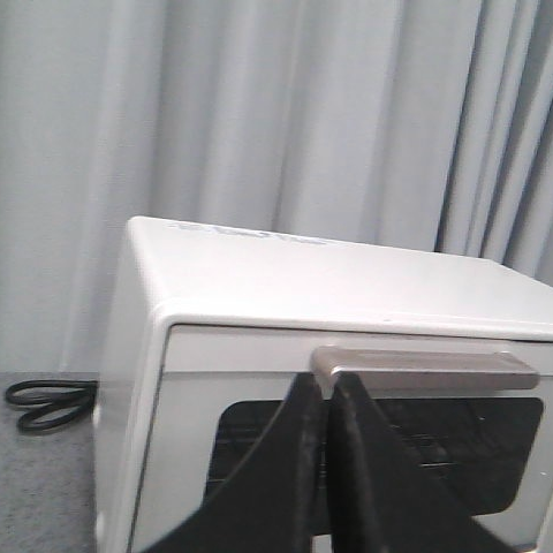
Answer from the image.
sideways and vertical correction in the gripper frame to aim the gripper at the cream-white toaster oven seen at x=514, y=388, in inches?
4.2 in right, 4.4 in down
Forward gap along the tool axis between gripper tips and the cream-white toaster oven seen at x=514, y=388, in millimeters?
about 174 mm
